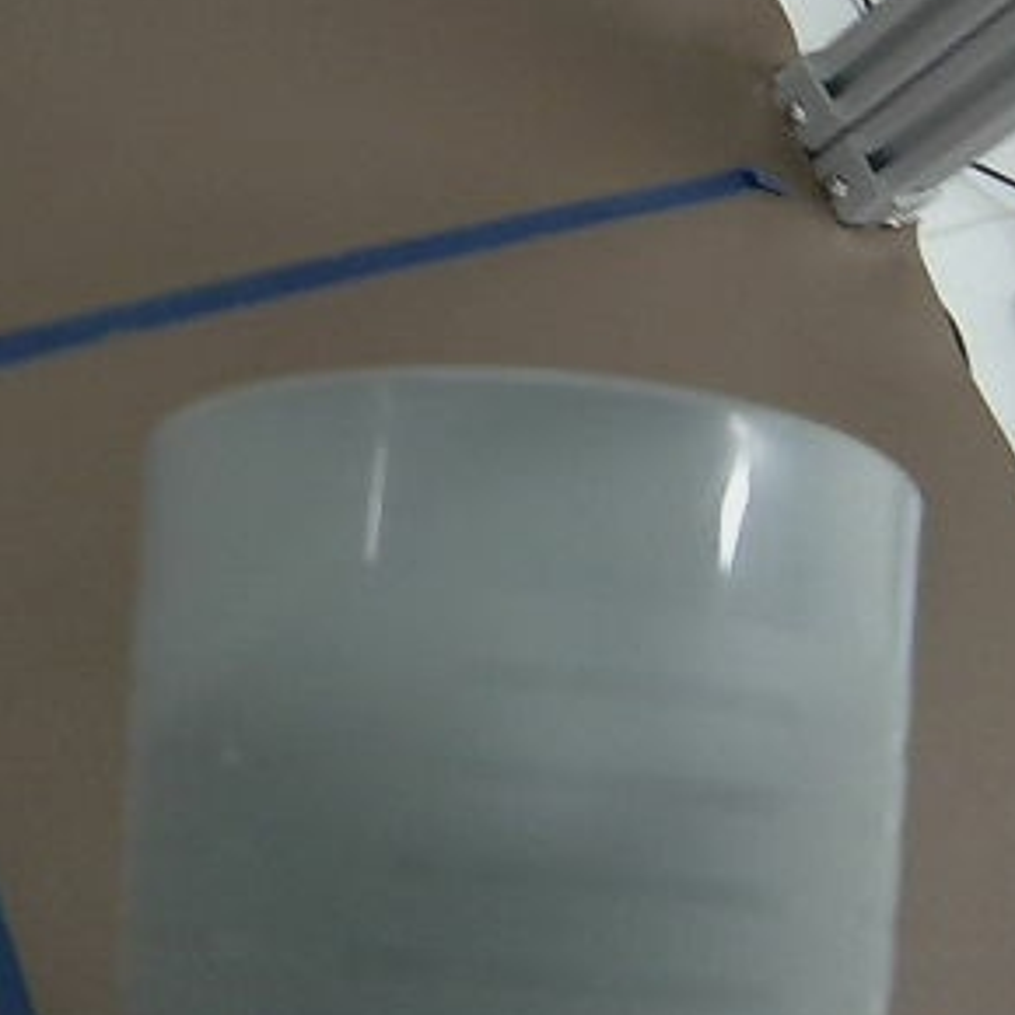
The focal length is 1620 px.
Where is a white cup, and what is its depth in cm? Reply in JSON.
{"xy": [523, 698], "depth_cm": 11.4}
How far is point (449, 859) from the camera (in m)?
0.114
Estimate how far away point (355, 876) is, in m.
0.117
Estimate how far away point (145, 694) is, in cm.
13.4
